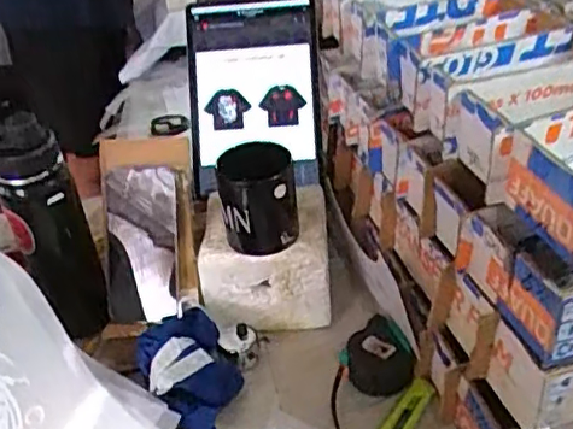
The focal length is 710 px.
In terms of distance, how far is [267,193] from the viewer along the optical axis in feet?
2.410

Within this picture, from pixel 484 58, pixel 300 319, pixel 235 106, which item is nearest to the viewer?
pixel 484 58

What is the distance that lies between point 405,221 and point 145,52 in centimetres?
94.6

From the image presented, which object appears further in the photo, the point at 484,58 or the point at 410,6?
the point at 410,6

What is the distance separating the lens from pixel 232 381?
714mm

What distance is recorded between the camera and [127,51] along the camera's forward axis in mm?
1822

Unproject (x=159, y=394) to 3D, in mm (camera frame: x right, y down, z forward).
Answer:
(-126, 179, 710)

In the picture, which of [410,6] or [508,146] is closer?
[508,146]

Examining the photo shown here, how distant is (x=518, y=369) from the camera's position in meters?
0.596

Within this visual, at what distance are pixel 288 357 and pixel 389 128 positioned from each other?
28.1cm

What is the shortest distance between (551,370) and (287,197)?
30.7 centimetres

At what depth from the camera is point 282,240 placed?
2.530 feet

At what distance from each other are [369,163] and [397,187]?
3.09 inches

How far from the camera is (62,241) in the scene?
0.876 meters

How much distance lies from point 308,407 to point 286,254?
161 mm

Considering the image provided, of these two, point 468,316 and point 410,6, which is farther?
point 410,6

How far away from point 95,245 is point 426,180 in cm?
49.4

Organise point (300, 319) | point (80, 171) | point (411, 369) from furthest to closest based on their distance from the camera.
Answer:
point (80, 171) → point (300, 319) → point (411, 369)

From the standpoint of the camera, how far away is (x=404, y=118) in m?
0.746

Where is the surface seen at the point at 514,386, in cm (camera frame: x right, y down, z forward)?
(18.9, 14.3, 59.8)

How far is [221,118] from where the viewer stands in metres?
0.912

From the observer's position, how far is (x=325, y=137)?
914 millimetres

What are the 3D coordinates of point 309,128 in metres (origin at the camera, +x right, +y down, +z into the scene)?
(0.029, -0.110, 0.908)
